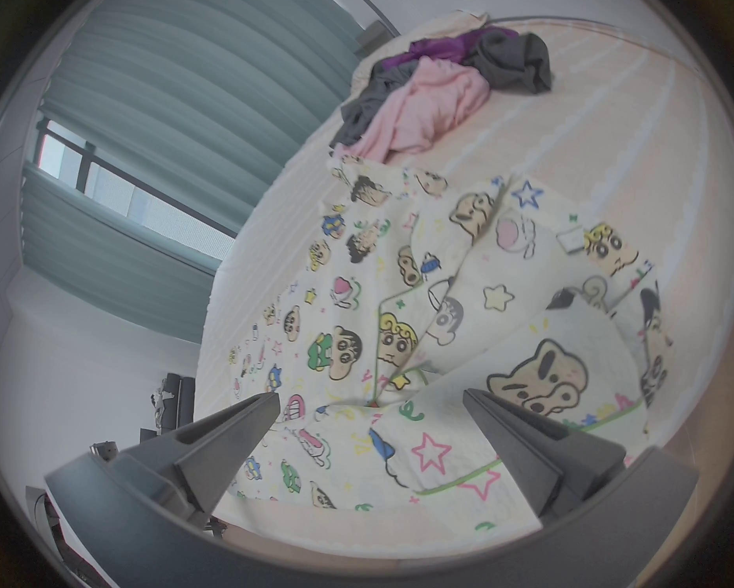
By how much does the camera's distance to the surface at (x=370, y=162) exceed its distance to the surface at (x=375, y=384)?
Measured from the camera, the surface at (x=370, y=162) sits behind the surface at (x=375, y=384) by 10.1 centimetres.
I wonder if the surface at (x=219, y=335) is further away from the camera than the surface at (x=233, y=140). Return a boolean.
False
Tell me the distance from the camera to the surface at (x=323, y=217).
The surface at (x=323, y=217) has a depth from the camera of 31.2 centimetres.
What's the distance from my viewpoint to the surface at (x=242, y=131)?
The range from the camera to the surface at (x=242, y=131) is 100.0 centimetres.
